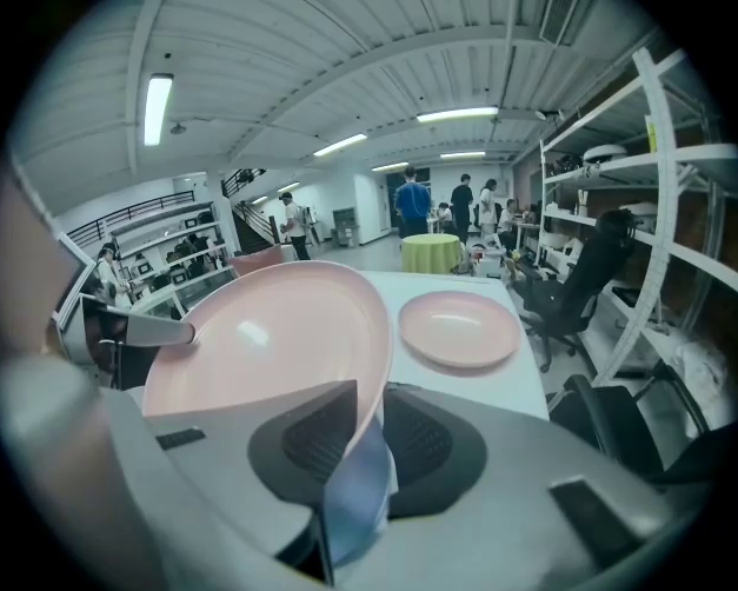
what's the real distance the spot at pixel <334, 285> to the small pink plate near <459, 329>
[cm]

around 30.8 cm

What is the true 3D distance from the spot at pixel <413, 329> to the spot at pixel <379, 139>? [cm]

around 503.9 cm

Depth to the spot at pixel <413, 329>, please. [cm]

around 37.3 cm

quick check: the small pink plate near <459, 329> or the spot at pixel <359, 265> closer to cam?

the small pink plate near <459, 329>

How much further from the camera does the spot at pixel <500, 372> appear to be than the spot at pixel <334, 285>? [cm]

around 7.6 cm

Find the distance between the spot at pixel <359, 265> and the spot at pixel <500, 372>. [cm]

around 368.3 cm

